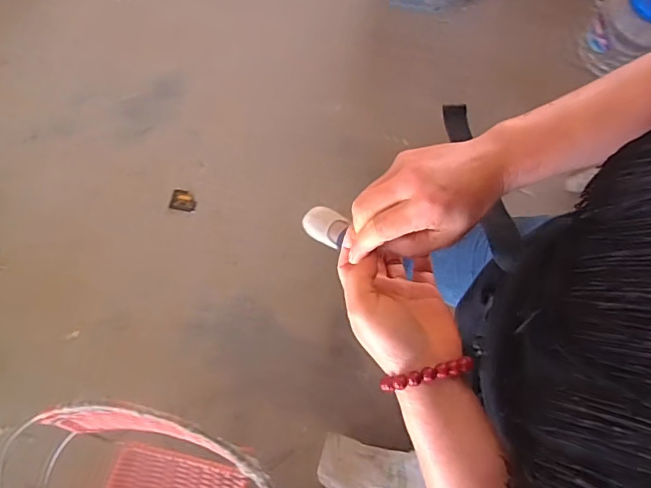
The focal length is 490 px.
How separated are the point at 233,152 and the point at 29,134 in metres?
0.681

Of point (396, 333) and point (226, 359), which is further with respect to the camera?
point (226, 359)

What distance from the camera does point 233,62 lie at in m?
1.614

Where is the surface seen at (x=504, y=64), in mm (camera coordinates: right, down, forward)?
(581, -584, 1532)

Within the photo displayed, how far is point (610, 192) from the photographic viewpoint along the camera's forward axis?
10.62 inches

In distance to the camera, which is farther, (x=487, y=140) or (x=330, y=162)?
(x=330, y=162)

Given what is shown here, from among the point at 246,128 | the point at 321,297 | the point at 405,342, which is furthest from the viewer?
the point at 246,128

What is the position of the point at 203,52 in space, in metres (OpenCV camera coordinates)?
(-0.406, -0.642, 1.606)

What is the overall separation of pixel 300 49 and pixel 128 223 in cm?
78.1

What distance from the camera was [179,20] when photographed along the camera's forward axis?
163.1cm

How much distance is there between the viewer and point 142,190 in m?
1.466

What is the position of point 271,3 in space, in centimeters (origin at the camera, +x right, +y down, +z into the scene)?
(-18.8, -84.7, 167.2)

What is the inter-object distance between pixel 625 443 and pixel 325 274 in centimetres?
122.9

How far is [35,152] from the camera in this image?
1515 millimetres

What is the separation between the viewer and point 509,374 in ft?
1.008

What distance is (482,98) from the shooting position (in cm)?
153.3

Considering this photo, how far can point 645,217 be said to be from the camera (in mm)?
240

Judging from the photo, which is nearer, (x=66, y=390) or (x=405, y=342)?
(x=405, y=342)

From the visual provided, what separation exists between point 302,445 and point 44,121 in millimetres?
1312

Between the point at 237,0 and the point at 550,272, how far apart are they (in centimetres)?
168.9

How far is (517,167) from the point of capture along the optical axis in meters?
0.350

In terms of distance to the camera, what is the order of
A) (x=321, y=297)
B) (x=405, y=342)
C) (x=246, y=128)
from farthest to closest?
(x=246, y=128), (x=321, y=297), (x=405, y=342)

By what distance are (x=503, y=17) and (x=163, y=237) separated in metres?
1.280
